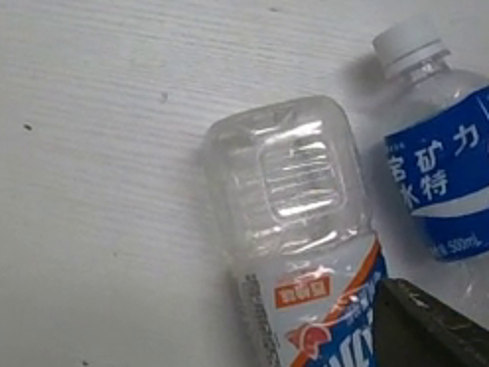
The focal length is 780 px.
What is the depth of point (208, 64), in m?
0.40
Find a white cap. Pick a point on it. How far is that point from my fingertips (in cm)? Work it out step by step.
Where the fingertips would meet: at (152, 296), depth ~ 14.9 cm
White cap: at (413, 42), depth ~ 36.2 cm
Ahead = object depth - fingertip depth = 36.2 - 14.9 = 21.3 cm
Right of the fingertips ~ 11.4 cm
Down from the fingertips ~ -9.5 cm
Straight-line distance = sqrt(ahead**2 + right**2 + down**2) = sqrt(21.3**2 + 11.4**2 + (-9.5)**2) = 26.0 cm
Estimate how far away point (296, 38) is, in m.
0.41
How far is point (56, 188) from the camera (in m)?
0.39
